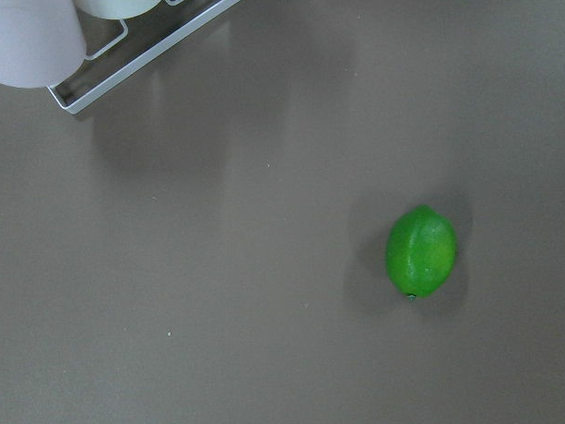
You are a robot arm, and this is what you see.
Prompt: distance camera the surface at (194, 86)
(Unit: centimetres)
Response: About 38.0cm.

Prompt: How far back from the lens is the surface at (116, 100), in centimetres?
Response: Its depth is about 38.2cm.

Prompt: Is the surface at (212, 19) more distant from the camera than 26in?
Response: nope

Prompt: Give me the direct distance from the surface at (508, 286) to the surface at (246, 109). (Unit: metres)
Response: It comes to 0.269m.

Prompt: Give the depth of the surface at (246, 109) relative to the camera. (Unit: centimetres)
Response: The depth is 37.7cm.

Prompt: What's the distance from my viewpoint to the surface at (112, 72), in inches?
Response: Approximately 15.0in.

